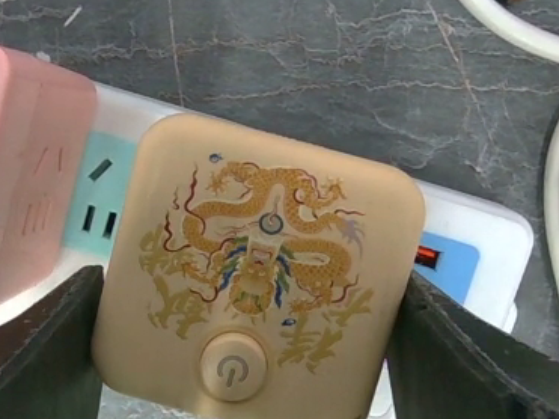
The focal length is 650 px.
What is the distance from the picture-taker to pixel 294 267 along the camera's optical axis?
0.12 metres

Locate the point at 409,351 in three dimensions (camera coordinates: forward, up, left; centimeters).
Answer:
(12.2, -2.6, -2.4)

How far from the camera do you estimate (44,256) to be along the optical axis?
0.17m

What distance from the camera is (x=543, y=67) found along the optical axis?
20.4 centimetres

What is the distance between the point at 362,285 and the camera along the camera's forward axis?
0.12 metres

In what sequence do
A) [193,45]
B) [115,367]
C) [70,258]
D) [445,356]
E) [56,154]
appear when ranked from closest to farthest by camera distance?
1. [445,356]
2. [115,367]
3. [56,154]
4. [70,258]
5. [193,45]

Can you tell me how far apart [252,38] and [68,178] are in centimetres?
7.4

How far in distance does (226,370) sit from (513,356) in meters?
0.05

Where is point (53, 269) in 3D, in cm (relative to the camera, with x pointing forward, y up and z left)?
(17.6, -1.6, 6.2)

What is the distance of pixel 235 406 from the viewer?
12.4 centimetres

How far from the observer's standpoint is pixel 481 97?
0.673ft

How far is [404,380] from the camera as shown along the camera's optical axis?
12.6 cm

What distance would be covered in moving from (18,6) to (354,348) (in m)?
0.16

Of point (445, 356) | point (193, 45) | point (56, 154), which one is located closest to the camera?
point (445, 356)

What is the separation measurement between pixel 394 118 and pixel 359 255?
95 mm

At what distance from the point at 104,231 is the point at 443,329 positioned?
10.6cm

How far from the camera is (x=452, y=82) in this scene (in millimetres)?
205

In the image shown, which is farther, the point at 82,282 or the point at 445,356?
the point at 82,282

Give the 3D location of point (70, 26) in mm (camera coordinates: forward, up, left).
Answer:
(205, 58, 67)

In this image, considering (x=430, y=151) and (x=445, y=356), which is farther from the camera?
(x=430, y=151)

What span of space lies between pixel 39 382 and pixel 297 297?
0.05m

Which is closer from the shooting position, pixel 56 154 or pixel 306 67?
pixel 56 154

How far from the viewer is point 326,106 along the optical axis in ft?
0.68
